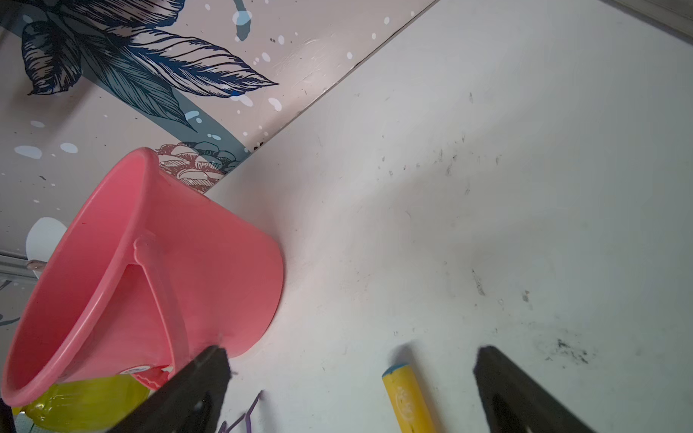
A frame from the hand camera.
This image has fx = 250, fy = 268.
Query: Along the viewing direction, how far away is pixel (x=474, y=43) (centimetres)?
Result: about 31.0 cm
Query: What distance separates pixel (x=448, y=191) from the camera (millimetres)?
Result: about 258 mm
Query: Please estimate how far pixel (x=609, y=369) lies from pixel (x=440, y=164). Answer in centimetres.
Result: about 19.6 cm
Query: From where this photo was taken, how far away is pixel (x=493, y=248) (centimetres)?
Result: about 21.8 cm
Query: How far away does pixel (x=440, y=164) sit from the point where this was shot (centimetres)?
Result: about 27.5 cm
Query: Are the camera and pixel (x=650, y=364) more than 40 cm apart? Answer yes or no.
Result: no
